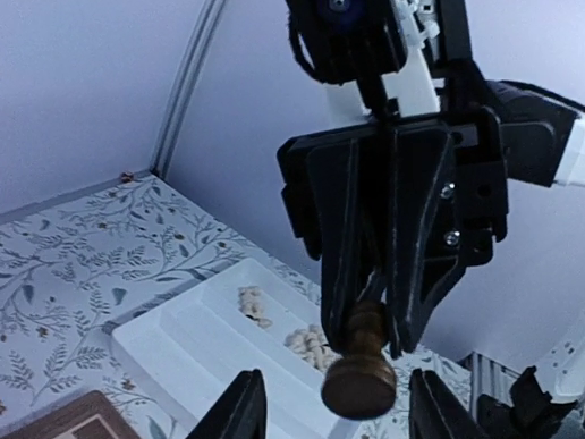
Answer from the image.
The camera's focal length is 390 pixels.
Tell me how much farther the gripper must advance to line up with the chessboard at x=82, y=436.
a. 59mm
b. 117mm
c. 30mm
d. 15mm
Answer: a
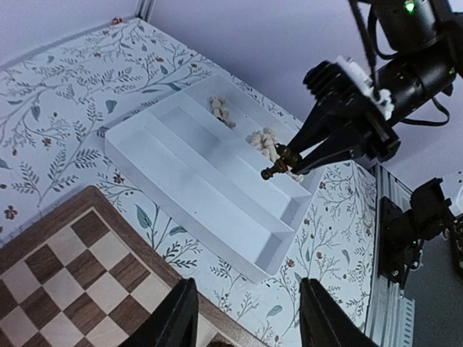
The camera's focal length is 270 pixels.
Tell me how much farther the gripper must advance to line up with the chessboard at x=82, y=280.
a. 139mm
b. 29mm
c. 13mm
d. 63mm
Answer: d
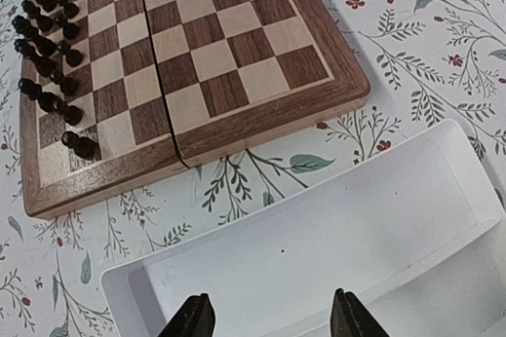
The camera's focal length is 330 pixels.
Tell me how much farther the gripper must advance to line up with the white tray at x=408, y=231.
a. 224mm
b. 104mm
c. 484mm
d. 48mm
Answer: b
